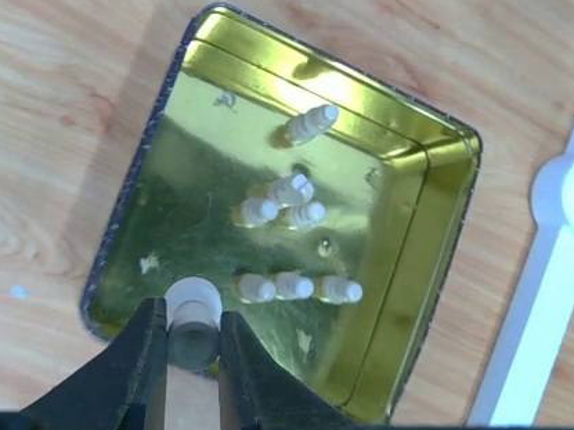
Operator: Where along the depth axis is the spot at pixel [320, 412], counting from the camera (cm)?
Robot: 8.3 centimetres
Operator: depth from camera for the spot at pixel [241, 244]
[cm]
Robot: 34.0 centimetres
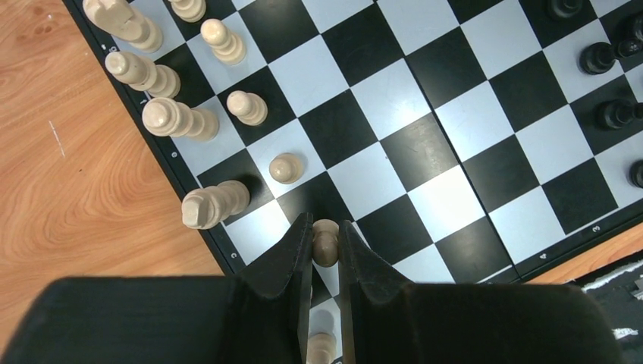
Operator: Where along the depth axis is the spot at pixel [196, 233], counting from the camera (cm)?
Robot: 19.6 centimetres
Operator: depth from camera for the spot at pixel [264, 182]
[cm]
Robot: 17.6 centimetres
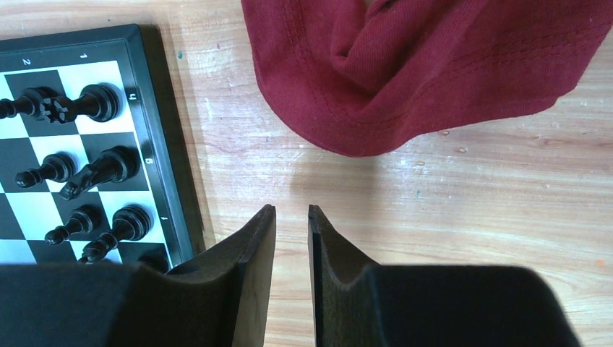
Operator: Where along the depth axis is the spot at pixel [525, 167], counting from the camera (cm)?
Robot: 14.2 centimetres
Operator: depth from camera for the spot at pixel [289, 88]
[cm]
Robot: 12.0 centimetres
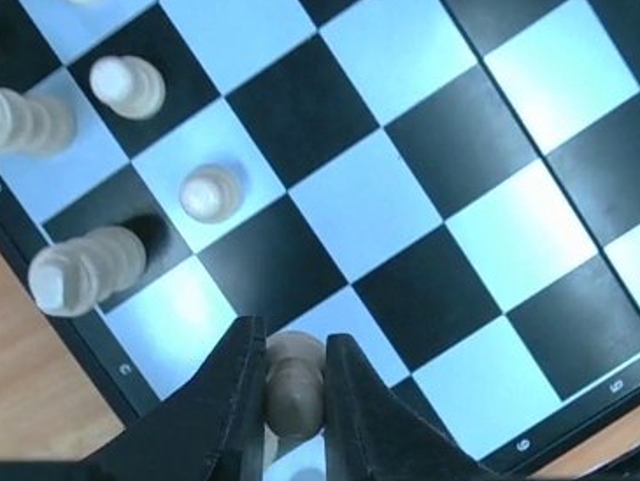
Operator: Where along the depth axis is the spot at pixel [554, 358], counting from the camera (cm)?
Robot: 21.8 centimetres
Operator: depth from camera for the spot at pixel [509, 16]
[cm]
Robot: 20.7 centimetres
